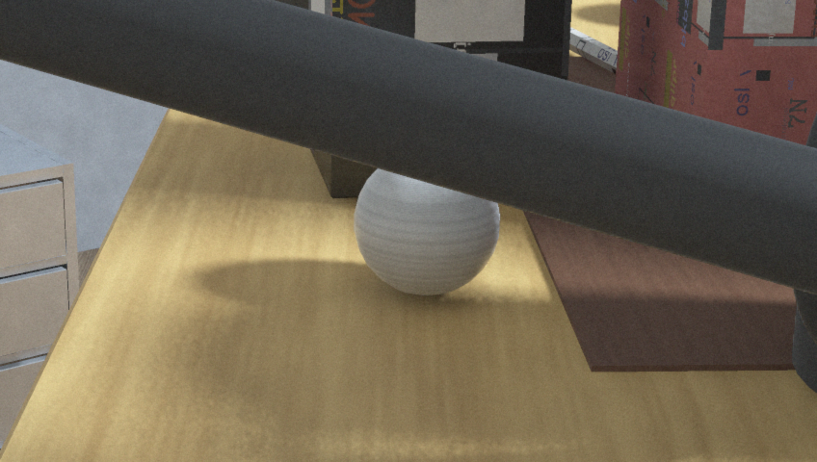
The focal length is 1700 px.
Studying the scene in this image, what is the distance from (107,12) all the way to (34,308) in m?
1.69

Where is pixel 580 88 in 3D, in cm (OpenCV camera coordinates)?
(2.7, -2.3, 26.7)

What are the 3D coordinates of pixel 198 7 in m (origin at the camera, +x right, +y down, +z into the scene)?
(-0.034, -0.036, 0.273)

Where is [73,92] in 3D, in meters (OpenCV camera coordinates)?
(-0.606, -0.250, 3.078)

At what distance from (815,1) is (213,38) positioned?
0.893 feet

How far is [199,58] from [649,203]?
0.07 meters

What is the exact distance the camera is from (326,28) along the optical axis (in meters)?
0.27

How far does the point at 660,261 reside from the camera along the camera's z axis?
491 mm

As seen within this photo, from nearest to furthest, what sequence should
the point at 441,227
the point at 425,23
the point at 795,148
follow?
1. the point at 795,148
2. the point at 441,227
3. the point at 425,23

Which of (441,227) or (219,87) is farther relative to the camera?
(441,227)

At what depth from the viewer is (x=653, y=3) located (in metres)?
0.56

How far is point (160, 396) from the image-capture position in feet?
1.31

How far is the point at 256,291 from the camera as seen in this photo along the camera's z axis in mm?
467

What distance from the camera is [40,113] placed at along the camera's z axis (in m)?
3.05

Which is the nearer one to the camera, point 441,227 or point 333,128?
point 333,128

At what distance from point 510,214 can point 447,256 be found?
0.09 m

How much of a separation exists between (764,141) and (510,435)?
141 mm

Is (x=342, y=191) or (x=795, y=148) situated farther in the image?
(x=342, y=191)

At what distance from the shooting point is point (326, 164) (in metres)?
0.55

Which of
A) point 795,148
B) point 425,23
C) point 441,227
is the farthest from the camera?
point 425,23

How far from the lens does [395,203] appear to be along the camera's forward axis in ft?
1.46

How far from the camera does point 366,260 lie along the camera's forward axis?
459 millimetres
